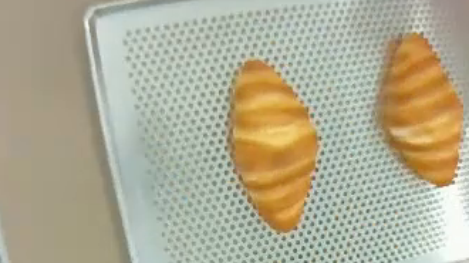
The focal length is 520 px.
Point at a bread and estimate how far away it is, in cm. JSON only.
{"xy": [273, 131], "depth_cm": 40.4}
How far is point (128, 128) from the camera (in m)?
0.420
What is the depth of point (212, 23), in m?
0.425
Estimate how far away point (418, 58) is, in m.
0.446
